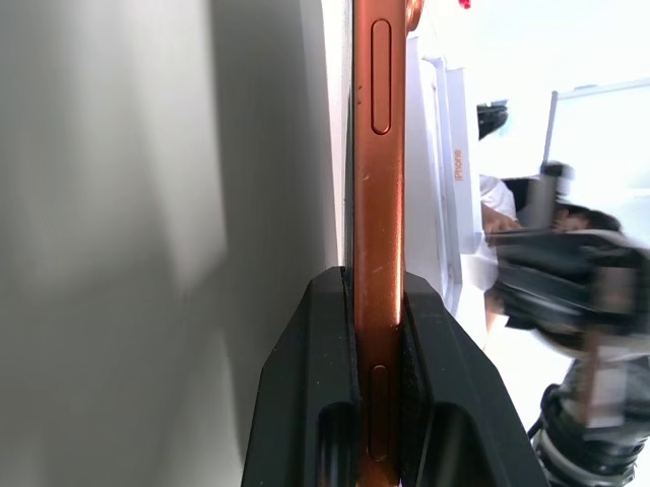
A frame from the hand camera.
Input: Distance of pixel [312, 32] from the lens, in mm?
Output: 141 mm
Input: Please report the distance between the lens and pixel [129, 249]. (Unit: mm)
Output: 72 mm
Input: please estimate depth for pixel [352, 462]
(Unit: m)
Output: 0.060 m
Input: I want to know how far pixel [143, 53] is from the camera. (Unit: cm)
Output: 7.6 cm
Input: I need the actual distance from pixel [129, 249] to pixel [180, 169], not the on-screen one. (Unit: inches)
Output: 0.8 in
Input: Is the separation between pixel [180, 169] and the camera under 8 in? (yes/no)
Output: yes
